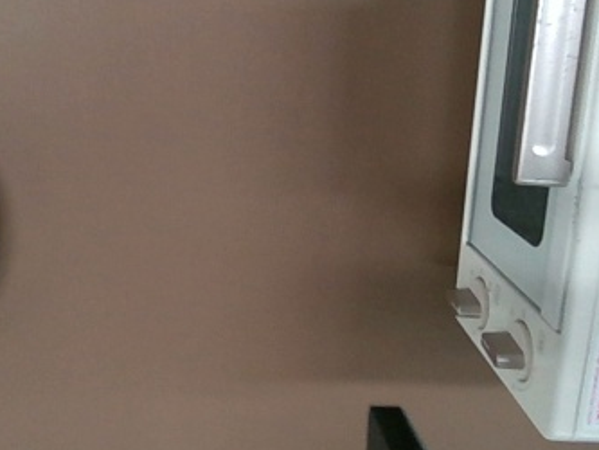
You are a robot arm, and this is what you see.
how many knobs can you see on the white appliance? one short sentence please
there are two knobs.
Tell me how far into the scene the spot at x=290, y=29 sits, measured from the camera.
0.532 m
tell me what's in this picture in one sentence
a white toaster-oven-like appliance with a silver handle sits at the right over a plain surface, with a bit of something black at the bottom edge.
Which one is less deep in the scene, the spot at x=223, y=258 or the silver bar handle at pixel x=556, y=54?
The silver bar handle at pixel x=556, y=54
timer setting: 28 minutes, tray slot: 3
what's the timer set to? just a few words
28 minutes
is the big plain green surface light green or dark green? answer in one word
brown
